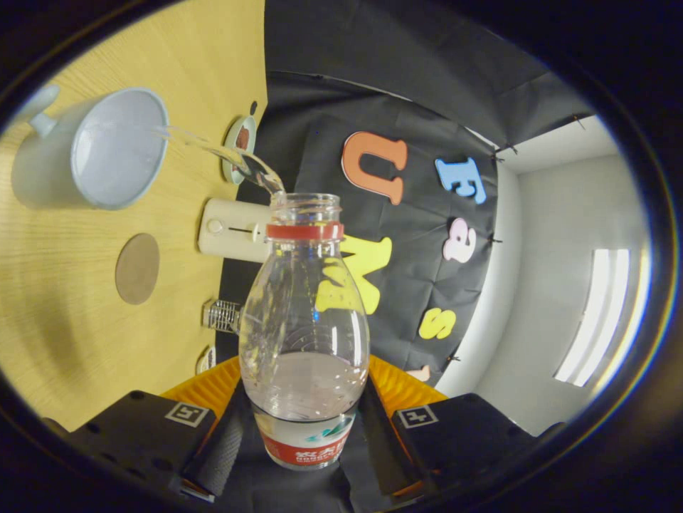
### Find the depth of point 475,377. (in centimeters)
Its depth is about 160.1 cm.

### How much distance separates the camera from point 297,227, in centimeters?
Estimated at 8.2 cm.

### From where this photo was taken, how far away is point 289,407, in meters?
0.077 m or so.

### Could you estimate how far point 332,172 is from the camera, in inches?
That's 32.3 in.

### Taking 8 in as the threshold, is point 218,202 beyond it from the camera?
Yes

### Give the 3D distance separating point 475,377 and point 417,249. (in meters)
Just about 1.687 m.

